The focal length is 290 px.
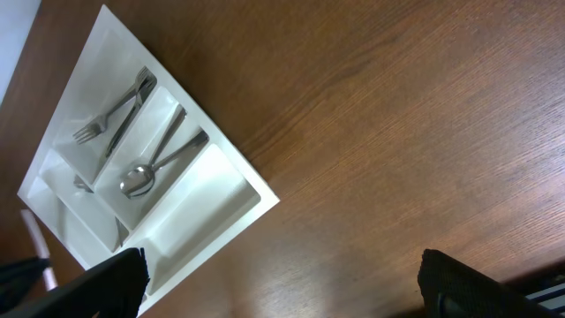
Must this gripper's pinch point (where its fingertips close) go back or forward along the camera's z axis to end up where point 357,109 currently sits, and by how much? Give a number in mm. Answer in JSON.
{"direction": "forward", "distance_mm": 253}

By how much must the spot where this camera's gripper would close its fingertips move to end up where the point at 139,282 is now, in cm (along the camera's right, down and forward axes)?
(-4.5, 0.5, -0.3)

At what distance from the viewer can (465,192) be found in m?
0.335

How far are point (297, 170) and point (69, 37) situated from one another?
0.425m

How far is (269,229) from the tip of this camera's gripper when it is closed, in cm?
35.4

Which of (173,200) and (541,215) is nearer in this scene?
(541,215)

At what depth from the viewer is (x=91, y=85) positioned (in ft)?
1.391

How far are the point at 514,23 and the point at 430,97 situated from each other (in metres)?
0.097

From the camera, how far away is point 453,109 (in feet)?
1.031

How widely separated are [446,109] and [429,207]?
121mm

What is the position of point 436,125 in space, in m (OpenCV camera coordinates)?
(0.178, -0.037, 0.324)

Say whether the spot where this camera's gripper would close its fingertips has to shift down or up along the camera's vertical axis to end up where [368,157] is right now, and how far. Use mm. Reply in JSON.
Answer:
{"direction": "up", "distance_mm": 35}

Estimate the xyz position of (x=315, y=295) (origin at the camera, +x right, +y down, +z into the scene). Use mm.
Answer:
(56, 216, 449)

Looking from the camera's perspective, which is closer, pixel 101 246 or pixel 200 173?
pixel 200 173

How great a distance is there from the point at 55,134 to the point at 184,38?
0.274 m

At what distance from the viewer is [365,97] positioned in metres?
0.341

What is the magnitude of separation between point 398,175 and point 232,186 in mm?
233

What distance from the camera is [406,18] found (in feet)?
0.995

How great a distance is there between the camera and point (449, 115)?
0.317 m

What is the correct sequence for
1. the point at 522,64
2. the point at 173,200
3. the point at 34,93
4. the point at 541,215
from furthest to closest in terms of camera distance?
the point at 34,93
the point at 173,200
the point at 541,215
the point at 522,64

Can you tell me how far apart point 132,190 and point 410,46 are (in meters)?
0.451

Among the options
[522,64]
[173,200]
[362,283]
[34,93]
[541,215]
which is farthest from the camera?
[34,93]

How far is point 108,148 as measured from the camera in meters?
0.491

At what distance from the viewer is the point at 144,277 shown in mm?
93

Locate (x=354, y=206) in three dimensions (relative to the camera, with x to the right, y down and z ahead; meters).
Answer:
(0.100, 0.064, 0.385)

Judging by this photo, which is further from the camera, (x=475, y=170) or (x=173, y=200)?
(x=173, y=200)

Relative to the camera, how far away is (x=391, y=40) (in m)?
0.314
